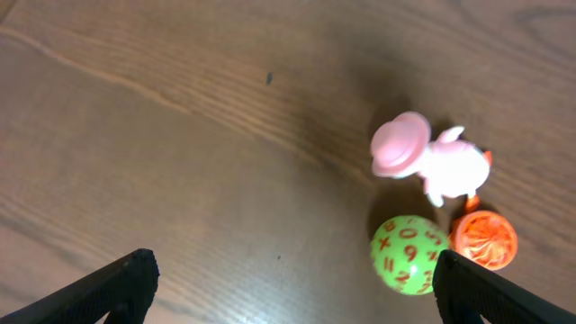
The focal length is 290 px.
1. In a 1x2 grid whose cells are indexed by increasing x, which cell contains the green numbered ball at <409, 243>, column 0 or column 1?
column 1
2. Judging by the camera image, is 'the gripper is not to the left of the green numbered ball at <409, 243>' true or false?
false
3. To centre the soft pink toy at <446, 161> in the photo, should the soft pink toy at <446, 161> be slid left or right, as seen from the camera?
left
